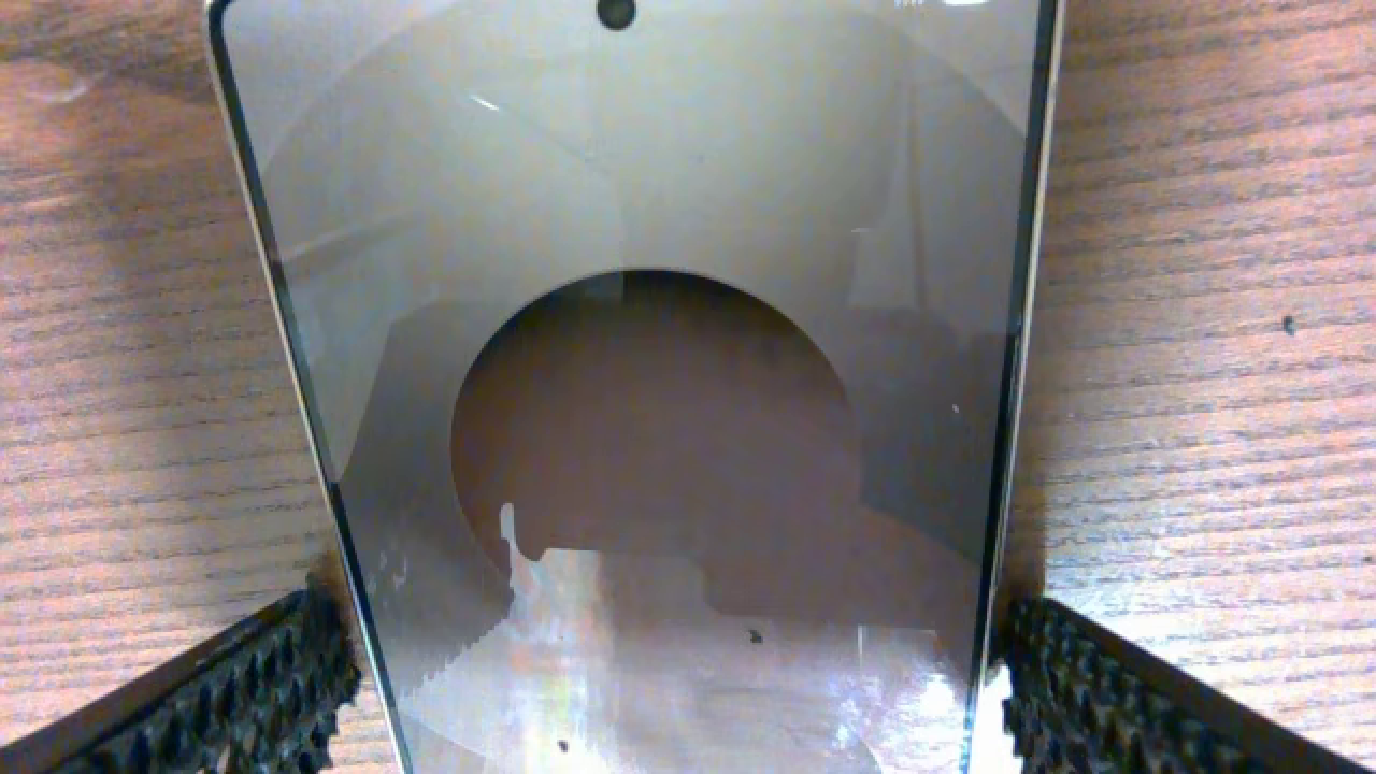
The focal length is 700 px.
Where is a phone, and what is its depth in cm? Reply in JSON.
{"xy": [648, 218], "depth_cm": 6.8}
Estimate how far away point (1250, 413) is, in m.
0.083
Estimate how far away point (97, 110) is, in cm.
7.5
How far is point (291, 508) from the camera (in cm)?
9.1
